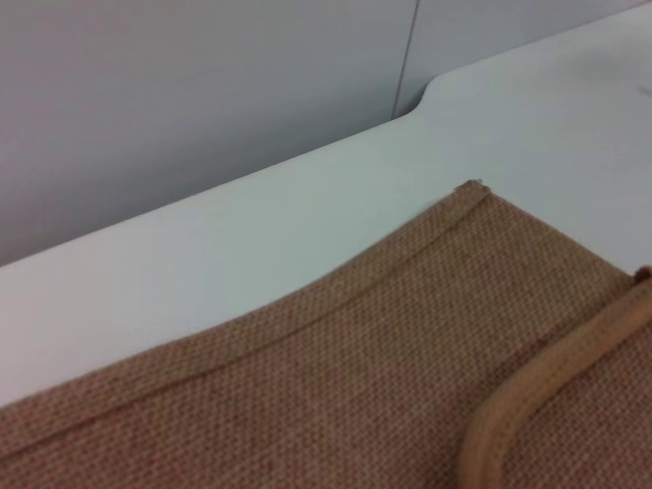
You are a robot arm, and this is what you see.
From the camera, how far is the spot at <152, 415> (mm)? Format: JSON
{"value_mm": 218}
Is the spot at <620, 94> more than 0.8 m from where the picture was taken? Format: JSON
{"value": false}
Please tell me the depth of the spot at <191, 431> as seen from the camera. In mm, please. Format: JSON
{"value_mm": 215}
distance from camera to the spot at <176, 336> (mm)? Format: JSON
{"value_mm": 246}
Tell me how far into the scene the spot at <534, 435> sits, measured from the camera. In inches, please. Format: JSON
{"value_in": 8.9}
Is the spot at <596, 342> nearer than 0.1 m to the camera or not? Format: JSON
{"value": false}
